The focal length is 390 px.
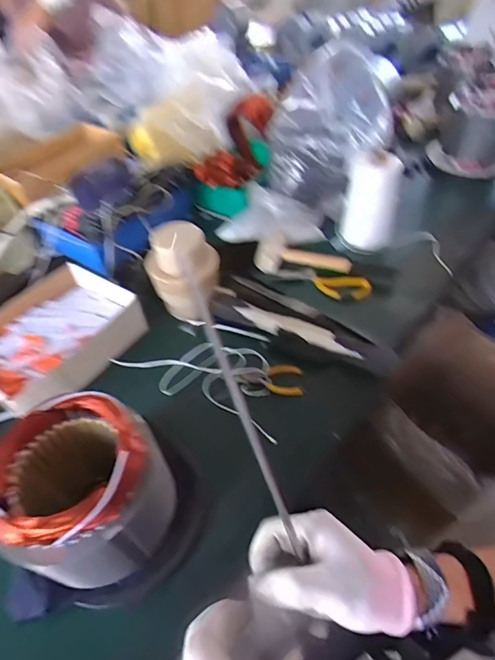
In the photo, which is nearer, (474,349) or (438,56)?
(474,349)

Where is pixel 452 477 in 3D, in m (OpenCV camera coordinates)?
(0.438, 0.314, 0.836)

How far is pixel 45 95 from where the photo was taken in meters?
1.255

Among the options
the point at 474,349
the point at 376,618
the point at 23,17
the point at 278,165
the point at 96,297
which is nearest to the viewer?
the point at 376,618

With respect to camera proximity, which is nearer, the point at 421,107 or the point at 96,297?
the point at 96,297

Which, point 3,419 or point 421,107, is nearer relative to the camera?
point 3,419

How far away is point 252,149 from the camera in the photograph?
40.67 inches

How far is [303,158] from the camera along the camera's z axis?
79.8 cm

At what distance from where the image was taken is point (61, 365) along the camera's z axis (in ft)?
1.981

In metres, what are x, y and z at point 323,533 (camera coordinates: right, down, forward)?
(0.060, 0.160, 0.309)

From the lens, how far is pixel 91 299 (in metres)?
0.701

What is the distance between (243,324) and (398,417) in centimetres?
45.7

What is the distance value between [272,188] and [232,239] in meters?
0.139

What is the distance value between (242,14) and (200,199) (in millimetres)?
1290

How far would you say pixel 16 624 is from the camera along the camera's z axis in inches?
16.27

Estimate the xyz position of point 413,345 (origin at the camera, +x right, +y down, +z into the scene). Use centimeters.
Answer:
(45.3, 4.3, 106.7)

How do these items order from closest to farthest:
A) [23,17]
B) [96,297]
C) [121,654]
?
[121,654] → [96,297] → [23,17]

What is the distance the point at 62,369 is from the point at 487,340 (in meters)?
1.017

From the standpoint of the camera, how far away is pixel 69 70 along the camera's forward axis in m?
1.354

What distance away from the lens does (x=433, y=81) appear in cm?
135.8

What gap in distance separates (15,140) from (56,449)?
114.8cm

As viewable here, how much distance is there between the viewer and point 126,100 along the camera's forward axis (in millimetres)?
1084

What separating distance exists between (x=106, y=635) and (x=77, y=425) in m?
0.211
